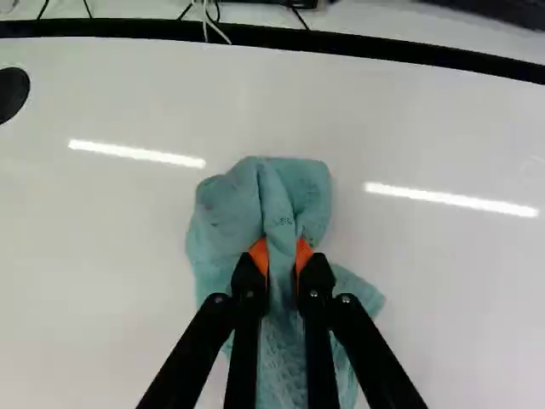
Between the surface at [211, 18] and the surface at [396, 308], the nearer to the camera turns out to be the surface at [396, 308].
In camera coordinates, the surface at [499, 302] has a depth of 8 inches.
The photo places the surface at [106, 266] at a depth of 8 inches.
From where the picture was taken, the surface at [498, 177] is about 9 inches away.
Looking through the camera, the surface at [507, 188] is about 9 inches away.
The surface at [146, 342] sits 8 inches from the camera.
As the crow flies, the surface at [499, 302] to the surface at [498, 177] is 5 inches.
